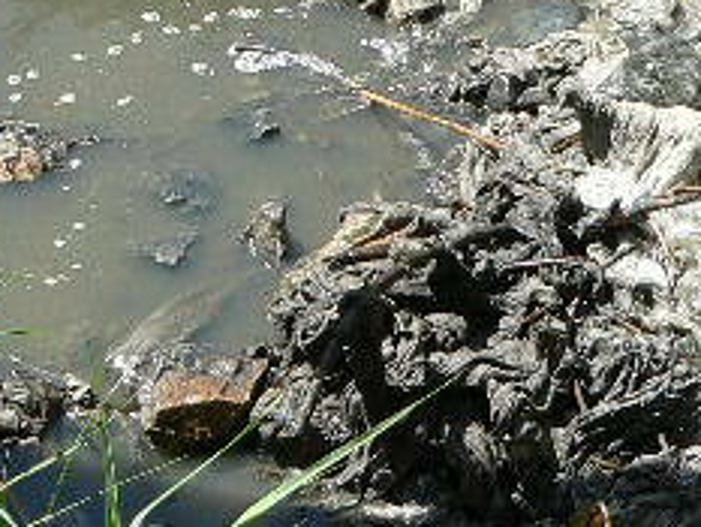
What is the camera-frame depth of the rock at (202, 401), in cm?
387.5
